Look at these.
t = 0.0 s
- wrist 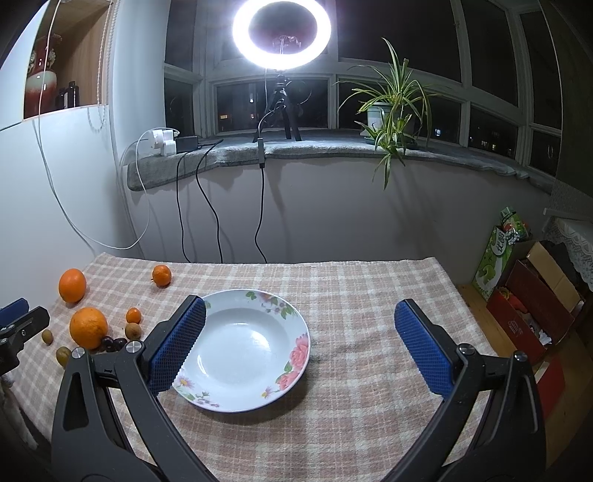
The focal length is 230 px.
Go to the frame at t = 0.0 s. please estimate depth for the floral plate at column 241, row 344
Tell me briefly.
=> Maybe 257 millimetres.
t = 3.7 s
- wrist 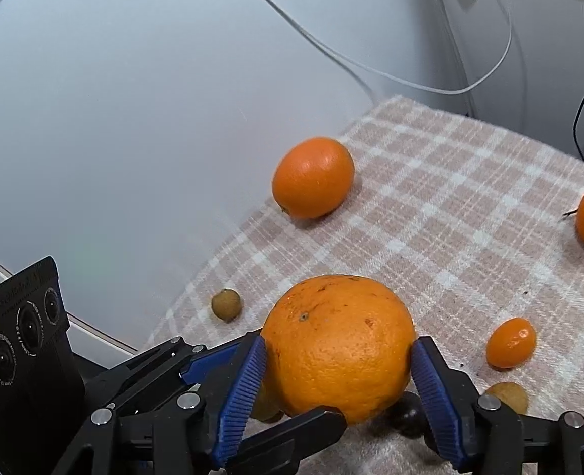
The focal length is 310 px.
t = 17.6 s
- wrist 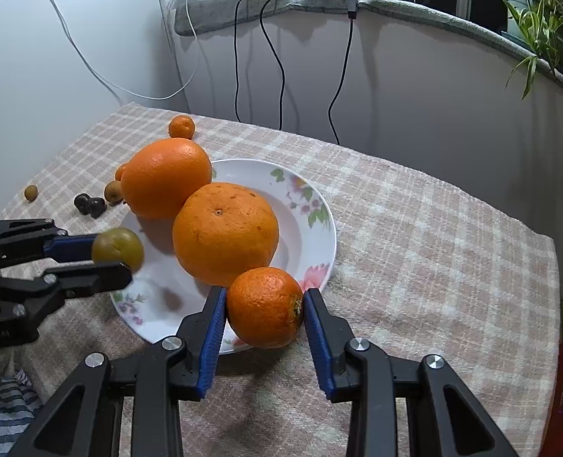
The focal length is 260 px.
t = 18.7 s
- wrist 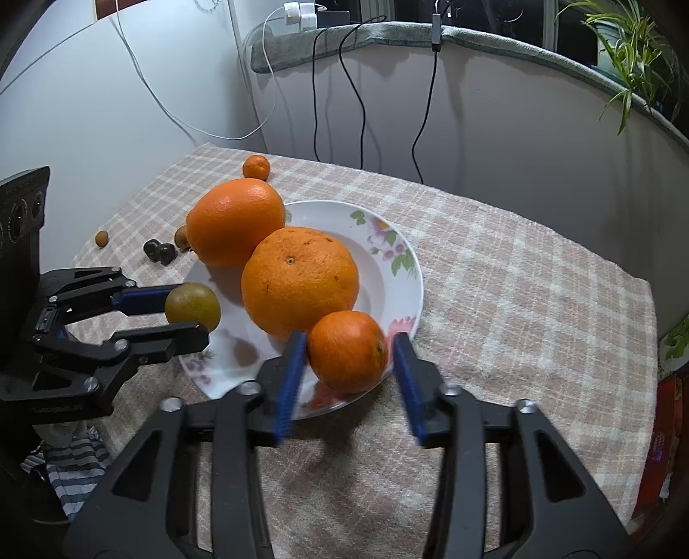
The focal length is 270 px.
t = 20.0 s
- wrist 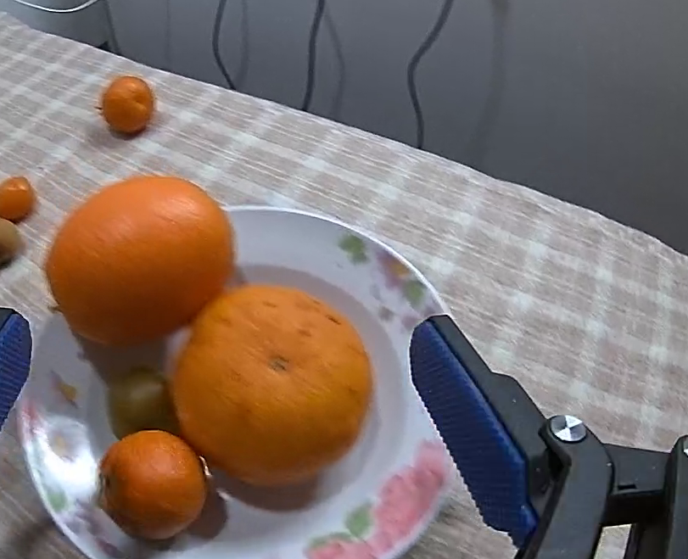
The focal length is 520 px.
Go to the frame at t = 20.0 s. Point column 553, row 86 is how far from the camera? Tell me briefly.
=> Estimated at 433 millimetres.
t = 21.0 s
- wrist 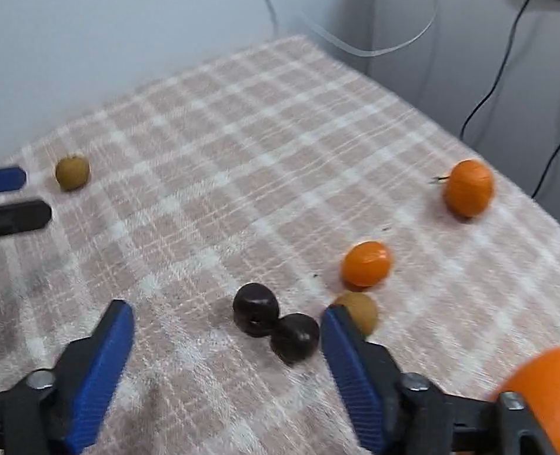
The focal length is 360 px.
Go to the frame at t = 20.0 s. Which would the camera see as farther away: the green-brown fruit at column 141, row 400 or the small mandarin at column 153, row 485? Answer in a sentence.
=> The green-brown fruit lies farther out.
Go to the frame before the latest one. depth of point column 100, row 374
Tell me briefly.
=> 204 millimetres from the camera.
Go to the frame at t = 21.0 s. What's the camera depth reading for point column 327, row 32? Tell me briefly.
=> Around 450 millimetres.
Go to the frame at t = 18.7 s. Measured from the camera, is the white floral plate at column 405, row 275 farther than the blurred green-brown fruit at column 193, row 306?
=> yes
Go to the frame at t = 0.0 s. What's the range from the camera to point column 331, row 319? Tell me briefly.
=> Somewhere near 301 millimetres.
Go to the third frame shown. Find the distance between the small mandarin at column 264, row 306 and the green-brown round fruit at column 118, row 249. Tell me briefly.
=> Estimated: 90 millimetres.
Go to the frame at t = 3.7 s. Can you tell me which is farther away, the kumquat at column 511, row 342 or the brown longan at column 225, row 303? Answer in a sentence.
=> The brown longan is more distant.
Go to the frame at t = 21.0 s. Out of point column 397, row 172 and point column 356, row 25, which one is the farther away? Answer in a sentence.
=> Point column 356, row 25 lies farther out.
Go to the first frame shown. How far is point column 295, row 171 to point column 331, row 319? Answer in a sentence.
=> My estimate is 345 millimetres.
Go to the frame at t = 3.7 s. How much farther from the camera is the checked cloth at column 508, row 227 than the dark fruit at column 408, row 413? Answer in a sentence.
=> It's 43 millimetres farther away.
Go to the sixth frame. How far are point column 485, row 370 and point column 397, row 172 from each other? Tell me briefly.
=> About 151 millimetres.
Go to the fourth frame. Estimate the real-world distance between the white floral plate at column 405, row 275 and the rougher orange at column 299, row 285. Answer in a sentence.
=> I get 73 millimetres.
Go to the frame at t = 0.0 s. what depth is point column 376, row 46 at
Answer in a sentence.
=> That's 918 millimetres.
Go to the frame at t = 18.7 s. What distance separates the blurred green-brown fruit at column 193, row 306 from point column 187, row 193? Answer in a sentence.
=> That's roughly 303 millimetres.
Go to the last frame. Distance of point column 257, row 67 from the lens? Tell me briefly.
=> 345 millimetres, roughly.
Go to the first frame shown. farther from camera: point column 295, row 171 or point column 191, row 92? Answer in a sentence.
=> It's point column 191, row 92.
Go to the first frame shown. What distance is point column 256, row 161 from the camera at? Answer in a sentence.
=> It's roughly 502 millimetres from the lens.
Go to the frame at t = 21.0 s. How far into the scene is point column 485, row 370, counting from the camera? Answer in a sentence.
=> That's 170 millimetres.
